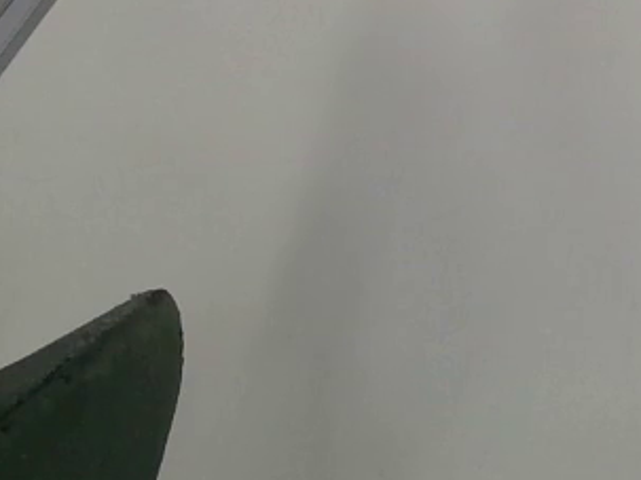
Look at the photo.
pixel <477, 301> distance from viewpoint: 26 cm.
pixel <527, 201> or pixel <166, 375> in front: Pixel <166, 375>.
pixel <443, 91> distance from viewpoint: 30 cm.
